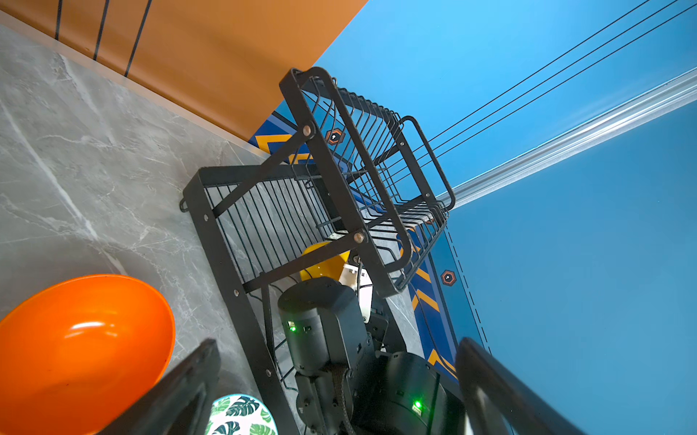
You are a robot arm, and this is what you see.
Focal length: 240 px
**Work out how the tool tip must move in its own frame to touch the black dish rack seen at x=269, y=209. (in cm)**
left 13.3 / down 11.1 / forward 35.0

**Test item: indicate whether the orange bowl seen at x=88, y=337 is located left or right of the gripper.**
left

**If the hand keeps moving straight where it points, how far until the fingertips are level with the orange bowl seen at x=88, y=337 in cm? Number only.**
9.0

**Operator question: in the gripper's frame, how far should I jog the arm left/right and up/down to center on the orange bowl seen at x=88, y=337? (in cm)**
left 23.3 / down 10.9

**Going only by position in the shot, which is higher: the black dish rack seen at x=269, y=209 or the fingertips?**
the black dish rack seen at x=269, y=209

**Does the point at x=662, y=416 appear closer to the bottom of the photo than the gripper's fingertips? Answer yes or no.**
yes

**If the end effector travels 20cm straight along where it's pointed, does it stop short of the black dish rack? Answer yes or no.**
yes

